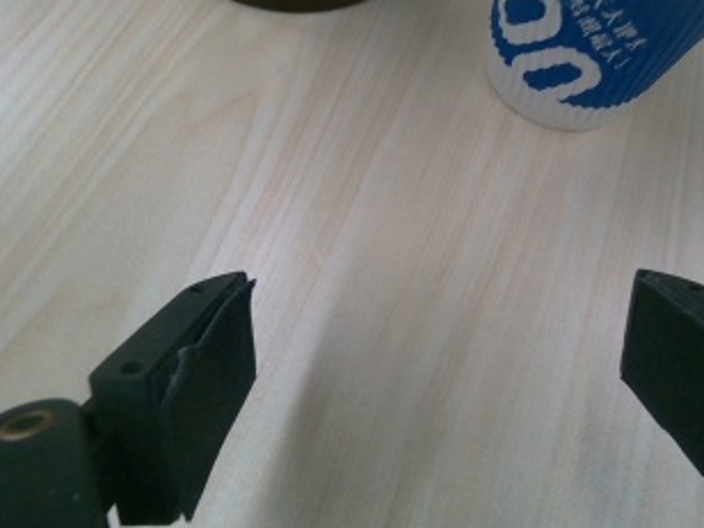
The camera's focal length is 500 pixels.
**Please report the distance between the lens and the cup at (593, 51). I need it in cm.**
13.7 cm

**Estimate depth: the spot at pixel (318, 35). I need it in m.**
0.184 m

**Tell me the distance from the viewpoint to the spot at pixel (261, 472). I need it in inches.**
5.3 in

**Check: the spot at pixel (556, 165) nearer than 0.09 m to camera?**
No

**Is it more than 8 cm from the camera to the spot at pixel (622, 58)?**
Yes

